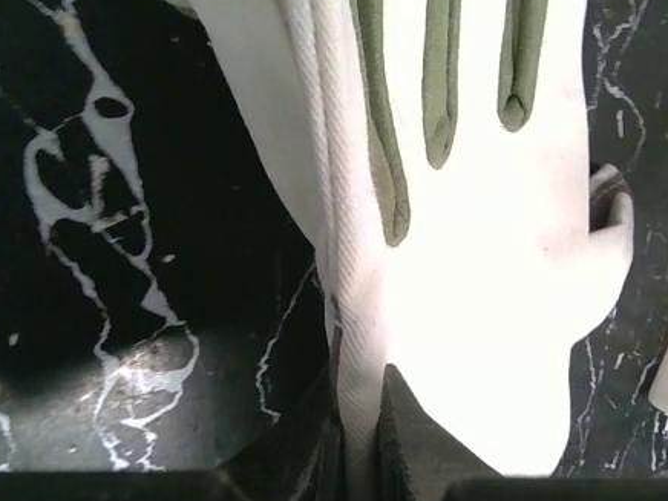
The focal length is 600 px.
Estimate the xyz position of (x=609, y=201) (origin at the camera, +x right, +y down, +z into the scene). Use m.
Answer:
(0.107, -0.019, 0.230)

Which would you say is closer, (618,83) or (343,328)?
(343,328)

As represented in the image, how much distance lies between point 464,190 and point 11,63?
11.0cm

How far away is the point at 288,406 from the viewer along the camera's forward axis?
0.185 m

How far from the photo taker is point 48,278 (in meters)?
0.141

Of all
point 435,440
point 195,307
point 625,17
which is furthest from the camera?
point 625,17

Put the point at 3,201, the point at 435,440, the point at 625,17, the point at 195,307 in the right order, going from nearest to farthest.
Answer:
the point at 435,440 < the point at 3,201 < the point at 195,307 < the point at 625,17

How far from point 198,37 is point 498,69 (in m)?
0.078

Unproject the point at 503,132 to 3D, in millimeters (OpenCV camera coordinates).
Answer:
(48, -33, 170)

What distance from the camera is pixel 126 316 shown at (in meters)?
0.152

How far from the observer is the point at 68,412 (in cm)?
15.1

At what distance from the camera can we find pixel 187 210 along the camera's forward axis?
0.506 feet

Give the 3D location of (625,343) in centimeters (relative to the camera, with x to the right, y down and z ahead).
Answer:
(14.0, 4.5, 27.8)

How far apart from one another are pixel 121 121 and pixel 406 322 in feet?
0.287

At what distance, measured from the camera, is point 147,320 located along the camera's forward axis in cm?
15.5

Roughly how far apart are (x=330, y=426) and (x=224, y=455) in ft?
0.297

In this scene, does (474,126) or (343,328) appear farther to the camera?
(474,126)

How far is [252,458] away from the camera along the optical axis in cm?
8.5

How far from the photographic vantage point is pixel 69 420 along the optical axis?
0.151 m

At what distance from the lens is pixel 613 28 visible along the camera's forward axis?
0.716ft

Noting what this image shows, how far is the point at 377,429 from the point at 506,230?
9.3 cm

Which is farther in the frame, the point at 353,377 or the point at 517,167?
the point at 517,167

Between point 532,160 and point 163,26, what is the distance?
10.7cm
